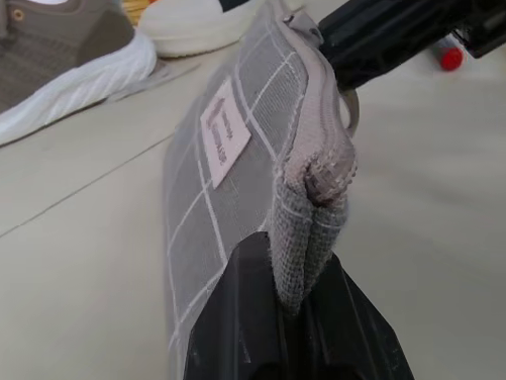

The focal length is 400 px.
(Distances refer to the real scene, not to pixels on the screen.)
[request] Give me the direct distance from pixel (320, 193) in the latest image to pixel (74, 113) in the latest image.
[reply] 39.7 cm.
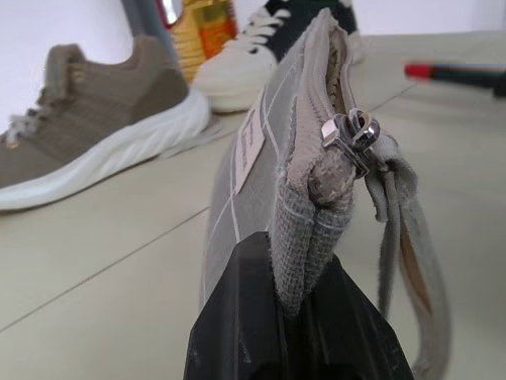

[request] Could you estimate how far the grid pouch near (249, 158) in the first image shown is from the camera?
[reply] 13.6 cm.
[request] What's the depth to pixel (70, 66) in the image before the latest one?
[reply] 37.7 cm.
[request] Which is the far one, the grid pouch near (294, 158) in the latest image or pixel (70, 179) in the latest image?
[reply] Pixel (70, 179) in the latest image.
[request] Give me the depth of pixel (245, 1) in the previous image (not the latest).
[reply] 50.7 cm.
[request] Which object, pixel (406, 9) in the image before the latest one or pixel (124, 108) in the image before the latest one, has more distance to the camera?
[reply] Pixel (124, 108) in the image before the latest one.
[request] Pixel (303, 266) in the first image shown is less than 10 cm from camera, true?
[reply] Yes.
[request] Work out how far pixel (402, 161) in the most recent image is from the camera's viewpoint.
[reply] 7.3 cm.
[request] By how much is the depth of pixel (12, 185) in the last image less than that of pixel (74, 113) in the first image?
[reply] 5.5 cm.
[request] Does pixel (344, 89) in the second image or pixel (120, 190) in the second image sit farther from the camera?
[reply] Pixel (120, 190) in the second image.
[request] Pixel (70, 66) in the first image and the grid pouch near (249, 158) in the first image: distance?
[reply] 31.5 cm.
